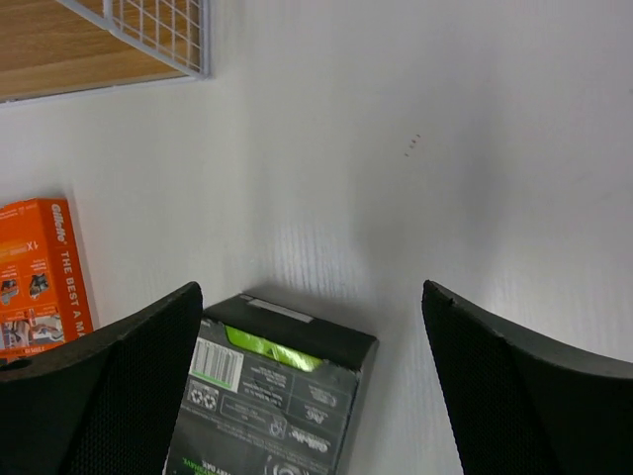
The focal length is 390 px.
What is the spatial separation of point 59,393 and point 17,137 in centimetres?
33.7

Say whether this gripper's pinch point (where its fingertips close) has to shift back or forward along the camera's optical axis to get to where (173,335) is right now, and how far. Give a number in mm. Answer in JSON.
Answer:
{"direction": "back", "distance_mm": 29}

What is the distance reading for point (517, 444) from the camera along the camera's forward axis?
8.0 cm

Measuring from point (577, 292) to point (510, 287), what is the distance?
31 mm

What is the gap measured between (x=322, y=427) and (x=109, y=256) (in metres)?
0.207

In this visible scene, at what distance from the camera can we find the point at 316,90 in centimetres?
23.4

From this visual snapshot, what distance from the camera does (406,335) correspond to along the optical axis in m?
0.227

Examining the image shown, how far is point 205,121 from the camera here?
259 mm

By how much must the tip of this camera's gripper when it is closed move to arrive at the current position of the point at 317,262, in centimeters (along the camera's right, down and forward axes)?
(0.4, -0.6, 9.2)

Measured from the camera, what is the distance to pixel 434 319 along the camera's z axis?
135mm

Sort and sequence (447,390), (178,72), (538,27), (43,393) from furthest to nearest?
(178,72), (538,27), (447,390), (43,393)

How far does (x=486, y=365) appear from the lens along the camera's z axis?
9.4cm

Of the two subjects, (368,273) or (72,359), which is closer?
(72,359)

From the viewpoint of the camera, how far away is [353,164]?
23.0 centimetres

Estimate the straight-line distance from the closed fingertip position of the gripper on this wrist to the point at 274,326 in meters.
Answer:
0.070

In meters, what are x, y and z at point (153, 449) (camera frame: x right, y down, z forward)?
(-0.044, 0.058, 0.105)

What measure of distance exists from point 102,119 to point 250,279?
0.167 m

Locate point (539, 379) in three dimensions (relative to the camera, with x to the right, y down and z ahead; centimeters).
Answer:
(4.2, 2.6, 7.2)

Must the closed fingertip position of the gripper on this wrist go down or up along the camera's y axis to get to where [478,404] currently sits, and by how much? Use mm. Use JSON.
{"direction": "down", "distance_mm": 22}

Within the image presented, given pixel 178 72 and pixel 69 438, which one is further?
pixel 178 72

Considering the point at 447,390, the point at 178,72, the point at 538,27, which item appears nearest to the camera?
the point at 447,390

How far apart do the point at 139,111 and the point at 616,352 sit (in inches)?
12.85

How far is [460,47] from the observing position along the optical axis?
0.681 ft

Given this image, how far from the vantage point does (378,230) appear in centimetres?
22.8

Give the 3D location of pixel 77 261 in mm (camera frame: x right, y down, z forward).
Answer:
(-186, 18, 301)

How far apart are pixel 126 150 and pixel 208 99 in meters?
0.077

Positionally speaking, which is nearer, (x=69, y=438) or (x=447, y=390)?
(x=69, y=438)
